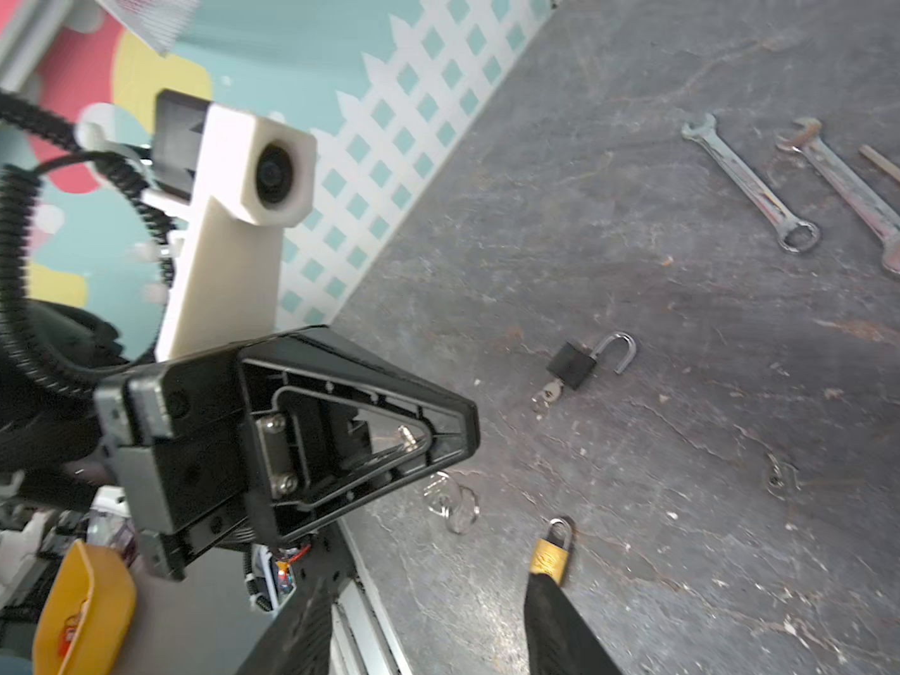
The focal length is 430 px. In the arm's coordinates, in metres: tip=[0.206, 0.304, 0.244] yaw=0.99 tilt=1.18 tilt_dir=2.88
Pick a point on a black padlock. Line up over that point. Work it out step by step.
Black padlock: pixel (580, 364)
Spot straight below the gripper: (668, 649)
Gap right in the picture: about -0.007 m
Gap up in the picture: about 0.184 m
Picture right, in the arm's axes = (cos(yaw), sin(yaw)) = (cos(0.99), sin(0.99)) = (0.549, 0.836)
Picture up, in the arm's axes = (-sin(yaw), cos(yaw)) = (-0.836, 0.549)
Move = gap right * picture right + gap up * picture up = -0.007 * (0.549, 0.836) + 0.184 * (-0.836, 0.549) = (-0.158, 0.095) m
Target = tip + move = (0.206, 0.304) + (-0.158, 0.095) = (0.048, 0.399) m
Length of the move = sqrt((-0.158)^2 + 0.095^2) = 0.184 m
Lined up before moving (within 0.02 m)? 0.184 >= 0.02, so no
